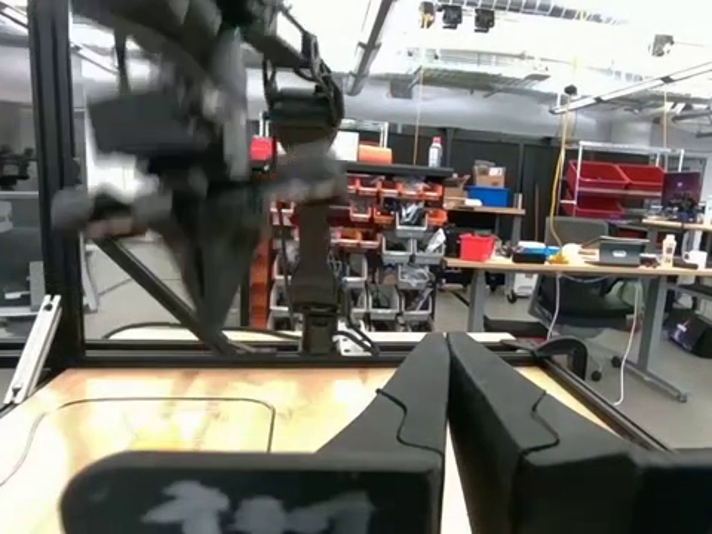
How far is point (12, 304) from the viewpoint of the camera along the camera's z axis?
2.63m

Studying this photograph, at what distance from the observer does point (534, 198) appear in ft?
16.52

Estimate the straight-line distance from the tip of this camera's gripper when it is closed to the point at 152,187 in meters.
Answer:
0.25

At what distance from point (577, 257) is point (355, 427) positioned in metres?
3.08

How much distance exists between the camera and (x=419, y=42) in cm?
476.4

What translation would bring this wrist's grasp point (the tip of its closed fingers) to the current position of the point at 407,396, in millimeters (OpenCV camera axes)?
(-12, 0, -37)

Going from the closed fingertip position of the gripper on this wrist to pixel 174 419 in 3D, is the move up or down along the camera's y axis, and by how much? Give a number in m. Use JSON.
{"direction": "down", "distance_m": 0.161}

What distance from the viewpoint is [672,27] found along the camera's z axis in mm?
4144

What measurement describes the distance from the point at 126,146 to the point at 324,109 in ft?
1.20

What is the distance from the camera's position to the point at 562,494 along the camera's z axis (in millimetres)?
46

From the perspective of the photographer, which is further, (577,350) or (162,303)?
(577,350)

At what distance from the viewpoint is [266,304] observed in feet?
9.05

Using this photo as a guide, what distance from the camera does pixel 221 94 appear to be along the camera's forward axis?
30.1cm

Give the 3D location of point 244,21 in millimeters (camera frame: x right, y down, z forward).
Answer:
(-78, -173, 346)

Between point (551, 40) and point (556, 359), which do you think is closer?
point (556, 359)

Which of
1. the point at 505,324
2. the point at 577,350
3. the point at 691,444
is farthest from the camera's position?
the point at 505,324

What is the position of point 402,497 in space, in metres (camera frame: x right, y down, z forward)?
(0.003, 0.017, 0.034)

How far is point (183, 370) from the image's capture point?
73.2 cm

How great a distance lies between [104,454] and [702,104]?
20.633 ft

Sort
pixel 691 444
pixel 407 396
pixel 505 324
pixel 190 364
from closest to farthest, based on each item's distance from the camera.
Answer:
pixel 407 396, pixel 190 364, pixel 691 444, pixel 505 324

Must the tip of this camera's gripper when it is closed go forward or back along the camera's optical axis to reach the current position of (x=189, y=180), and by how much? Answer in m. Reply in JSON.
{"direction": "forward", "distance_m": 0.193}

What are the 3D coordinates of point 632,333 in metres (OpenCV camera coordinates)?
(2.036, 0.486, 3.354)

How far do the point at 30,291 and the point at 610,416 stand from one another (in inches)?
114.97

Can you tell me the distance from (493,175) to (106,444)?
4904mm

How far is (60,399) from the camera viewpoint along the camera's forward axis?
626 millimetres

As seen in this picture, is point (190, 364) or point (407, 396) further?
point (190, 364)

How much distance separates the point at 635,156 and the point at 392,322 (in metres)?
4.14
